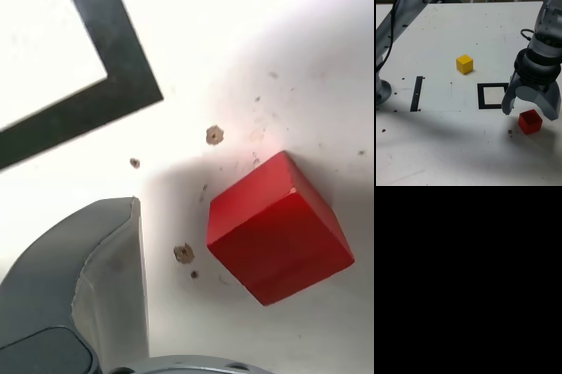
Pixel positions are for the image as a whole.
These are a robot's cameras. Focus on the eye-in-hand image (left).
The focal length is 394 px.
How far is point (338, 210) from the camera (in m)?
0.178
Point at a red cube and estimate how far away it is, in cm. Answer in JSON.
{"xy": [278, 228], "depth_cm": 14.5}
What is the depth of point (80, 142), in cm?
18.5
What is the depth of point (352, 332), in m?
0.215
